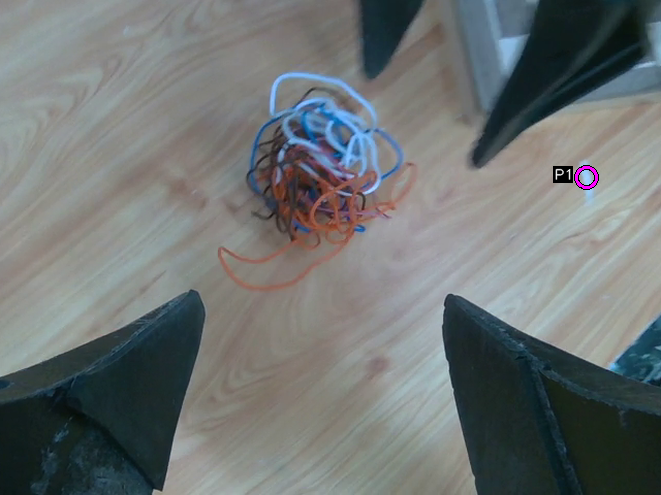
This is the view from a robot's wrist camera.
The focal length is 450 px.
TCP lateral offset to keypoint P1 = 19.6 centimetres right.
